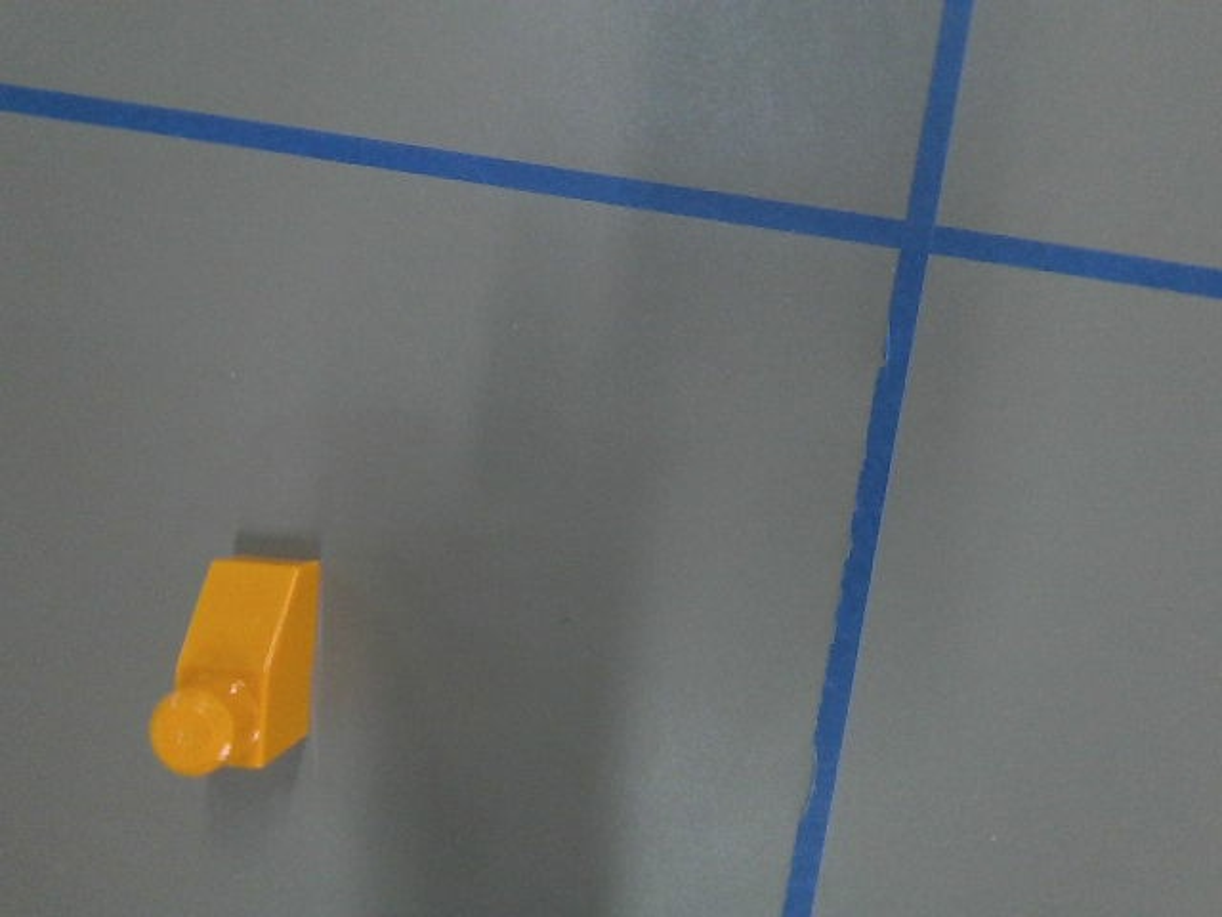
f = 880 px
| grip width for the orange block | 4.4 cm. |
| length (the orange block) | 6.8 cm. |
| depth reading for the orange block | 27.4 cm. |
